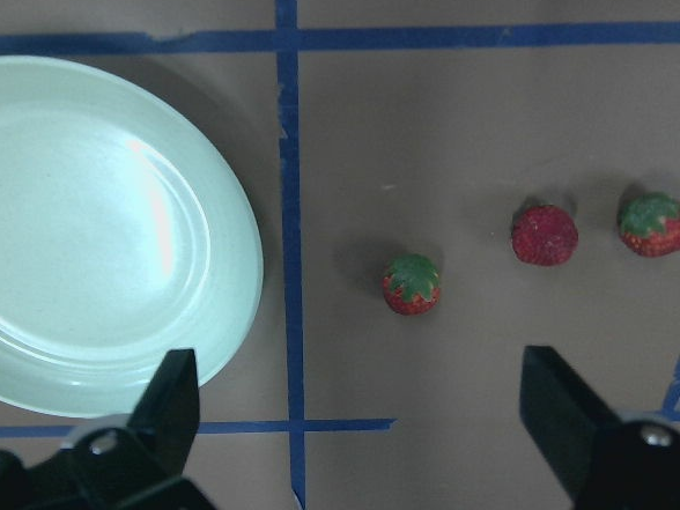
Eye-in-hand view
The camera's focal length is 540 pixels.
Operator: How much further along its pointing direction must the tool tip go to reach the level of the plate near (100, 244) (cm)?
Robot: 12.3 centimetres
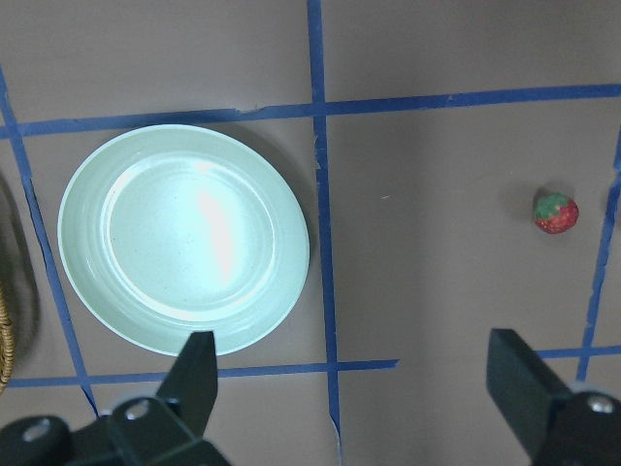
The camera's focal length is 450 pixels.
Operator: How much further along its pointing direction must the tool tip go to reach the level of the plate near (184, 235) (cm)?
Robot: 21.5 centimetres
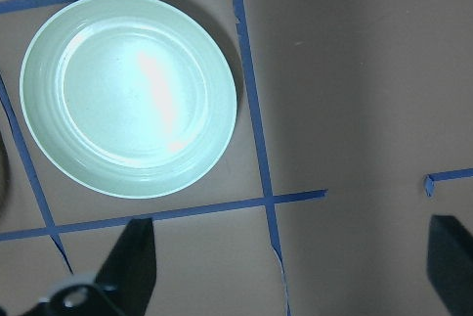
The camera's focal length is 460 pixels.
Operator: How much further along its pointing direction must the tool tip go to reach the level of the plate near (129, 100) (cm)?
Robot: 28.0 centimetres
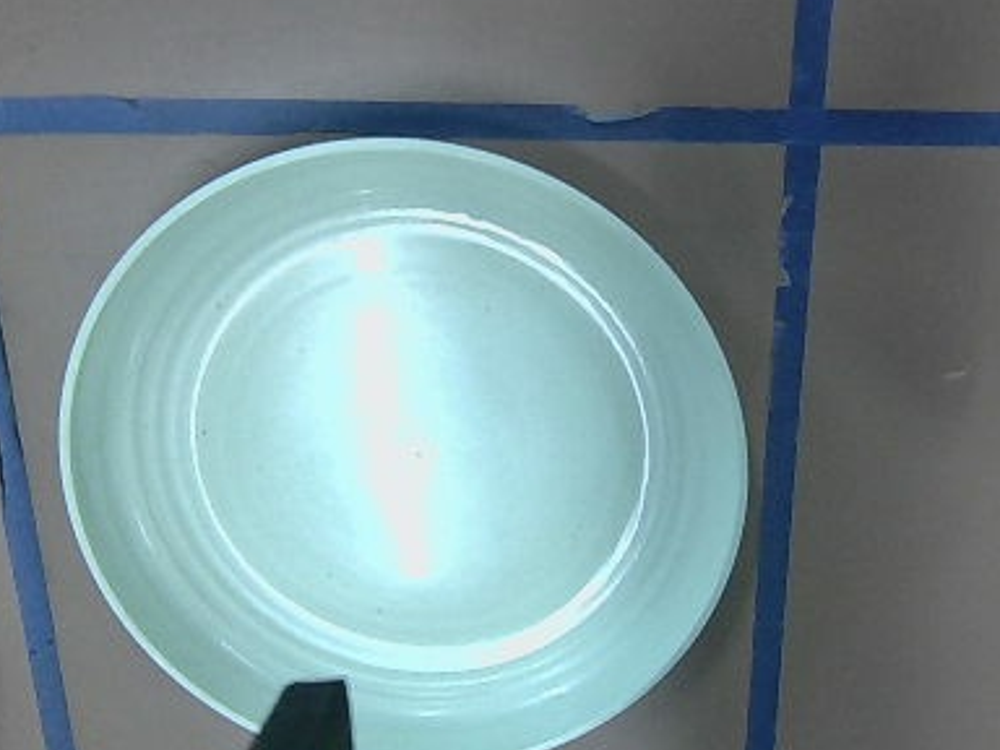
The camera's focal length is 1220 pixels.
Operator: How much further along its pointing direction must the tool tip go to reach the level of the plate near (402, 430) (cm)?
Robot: 20.7 centimetres
